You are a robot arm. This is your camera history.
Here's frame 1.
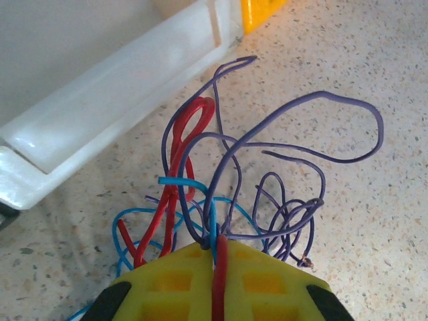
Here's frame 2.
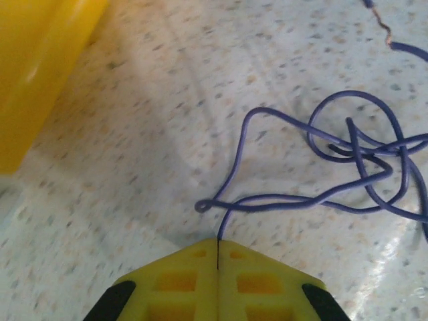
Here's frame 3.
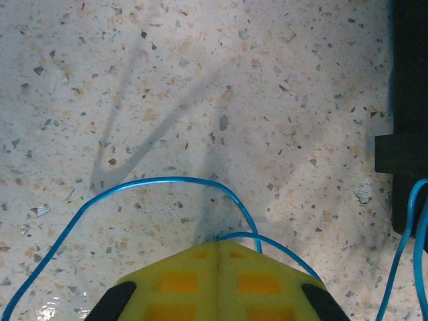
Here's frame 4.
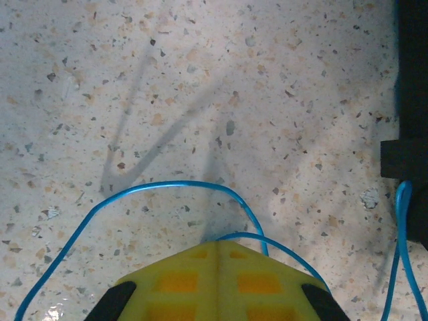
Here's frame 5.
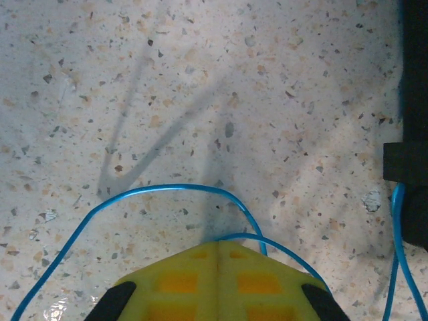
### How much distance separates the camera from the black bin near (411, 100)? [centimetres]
10.0

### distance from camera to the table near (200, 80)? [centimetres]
9.3

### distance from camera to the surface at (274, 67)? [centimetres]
9.7

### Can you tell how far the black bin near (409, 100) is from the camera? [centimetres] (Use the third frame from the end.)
9.9

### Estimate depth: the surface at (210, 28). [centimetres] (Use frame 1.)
11.2

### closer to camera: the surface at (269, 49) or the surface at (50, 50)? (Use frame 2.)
surface at (50, 50)

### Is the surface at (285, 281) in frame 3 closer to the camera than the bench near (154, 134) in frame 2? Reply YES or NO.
YES

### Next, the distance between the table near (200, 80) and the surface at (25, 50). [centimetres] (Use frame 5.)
5.9

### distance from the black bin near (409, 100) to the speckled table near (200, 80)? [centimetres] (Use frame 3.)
8.0

